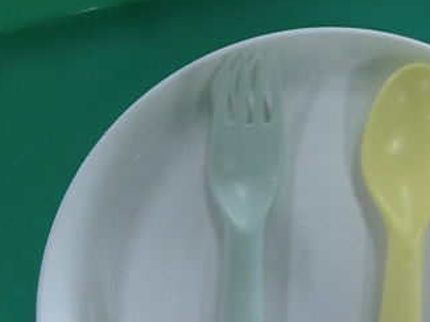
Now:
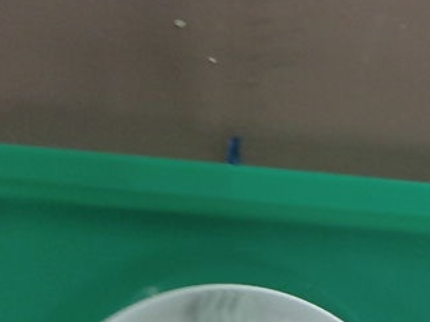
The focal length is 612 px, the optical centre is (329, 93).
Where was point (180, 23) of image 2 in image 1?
out of view
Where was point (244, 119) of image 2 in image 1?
out of view
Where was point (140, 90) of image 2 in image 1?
out of view
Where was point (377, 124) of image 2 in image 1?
out of view
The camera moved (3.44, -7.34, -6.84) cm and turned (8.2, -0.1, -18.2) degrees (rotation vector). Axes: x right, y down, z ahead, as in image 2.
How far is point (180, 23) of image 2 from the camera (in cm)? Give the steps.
Same point in image 1: out of view, so can't triangulate
Estimated depth ~ 29.1 cm
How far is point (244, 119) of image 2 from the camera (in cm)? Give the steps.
Same point in image 1: out of view, so can't triangulate
Estimated depth ~ 29.3 cm
